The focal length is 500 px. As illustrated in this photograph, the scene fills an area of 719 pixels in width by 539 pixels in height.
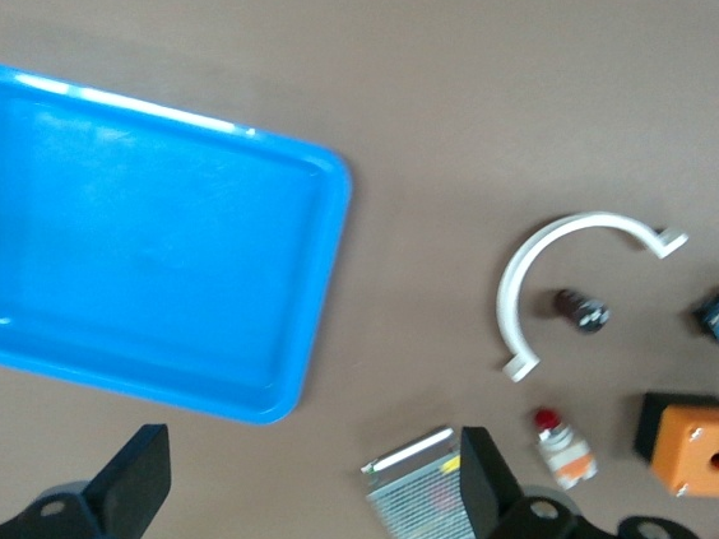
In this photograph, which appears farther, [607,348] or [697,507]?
[697,507]

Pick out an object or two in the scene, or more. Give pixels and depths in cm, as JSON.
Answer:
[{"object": "capacitor", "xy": [581, 310], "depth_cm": 43.6}]

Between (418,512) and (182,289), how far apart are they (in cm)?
31.9

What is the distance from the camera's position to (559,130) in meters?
0.441

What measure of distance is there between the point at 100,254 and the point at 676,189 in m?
0.535

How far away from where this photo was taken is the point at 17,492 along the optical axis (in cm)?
51.1

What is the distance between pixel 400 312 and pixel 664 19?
340 mm

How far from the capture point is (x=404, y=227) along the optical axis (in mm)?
457

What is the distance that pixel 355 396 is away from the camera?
1.629 ft

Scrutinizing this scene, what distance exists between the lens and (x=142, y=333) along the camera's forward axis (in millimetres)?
472

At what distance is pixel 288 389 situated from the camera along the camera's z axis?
0.458m

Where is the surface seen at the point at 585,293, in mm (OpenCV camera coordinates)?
(217, 23, 478)

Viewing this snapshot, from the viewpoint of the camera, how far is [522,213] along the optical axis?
0.457 metres

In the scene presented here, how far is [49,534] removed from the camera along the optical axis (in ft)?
0.307

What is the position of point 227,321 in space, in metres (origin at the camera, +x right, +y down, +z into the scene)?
(-0.127, 0.050, 0.472)

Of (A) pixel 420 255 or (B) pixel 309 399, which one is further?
(B) pixel 309 399

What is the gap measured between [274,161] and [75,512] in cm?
36.5

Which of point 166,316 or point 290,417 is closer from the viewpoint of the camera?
point 166,316
